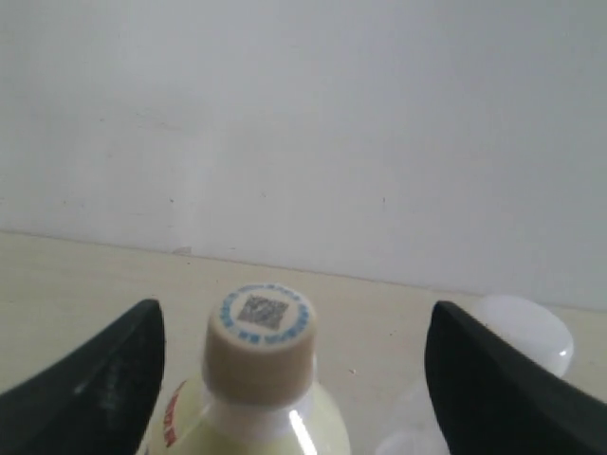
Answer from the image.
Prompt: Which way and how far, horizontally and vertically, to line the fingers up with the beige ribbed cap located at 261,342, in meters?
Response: The move is 0.01m left and 0.00m down.

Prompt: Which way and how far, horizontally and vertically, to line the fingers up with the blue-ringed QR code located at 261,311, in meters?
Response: The move is 0.01m left and 0.00m up.

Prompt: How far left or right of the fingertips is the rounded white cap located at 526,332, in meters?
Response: About 0.07m right.

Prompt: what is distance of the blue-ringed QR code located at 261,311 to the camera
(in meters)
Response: I'd say 0.13m.

